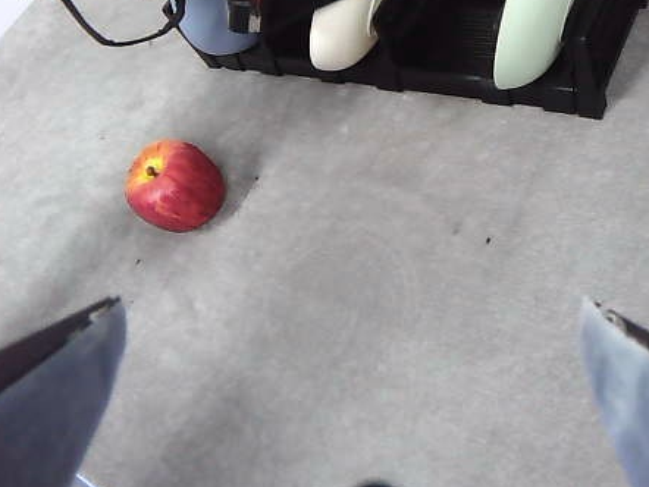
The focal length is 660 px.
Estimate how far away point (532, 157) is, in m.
0.46
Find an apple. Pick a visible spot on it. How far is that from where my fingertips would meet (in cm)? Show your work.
Where the fingertips would meet: at (368, 314), depth ≈ 13.4 cm
Apple: at (175, 189), depth ≈ 50.4 cm
Forward = object depth − fingertip depth = 50.4 − 13.4 = 37.0 cm
Right of the fingertips ≈ -14.7 cm
Down from the fingertips ≈ -2.4 cm
Distance = √(forward² + right² + down²) = √(37.0² + (-14.7)² + (-2.4)²) = 39.9 cm
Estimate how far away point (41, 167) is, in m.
0.69
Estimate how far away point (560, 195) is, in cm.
43.4
